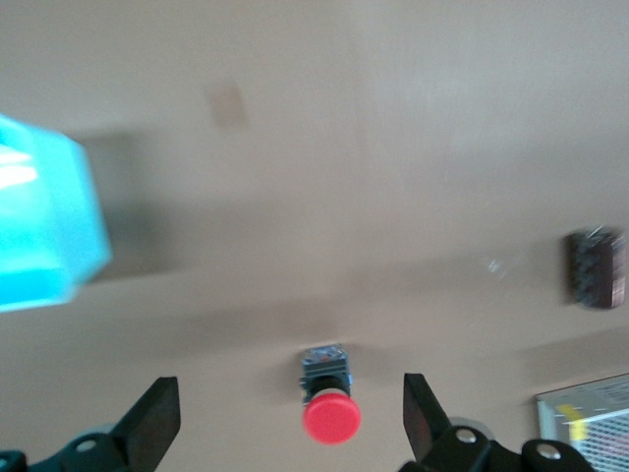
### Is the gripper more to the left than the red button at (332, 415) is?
yes

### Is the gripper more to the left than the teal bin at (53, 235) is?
no

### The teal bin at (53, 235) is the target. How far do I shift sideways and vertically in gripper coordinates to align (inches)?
In gripper coordinates, pointing the fingers straight at the teal bin at (53, 235) calls for a shift of 5.7 inches to the left and 2.4 inches up.

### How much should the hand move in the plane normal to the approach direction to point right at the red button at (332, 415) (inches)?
It's 0.8 inches to the right and 2.6 inches down in the gripper's frame.

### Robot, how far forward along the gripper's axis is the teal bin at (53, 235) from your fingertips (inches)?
2.4 inches more.

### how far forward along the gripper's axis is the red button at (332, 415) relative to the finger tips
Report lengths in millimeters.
I'd say 91 millimeters.

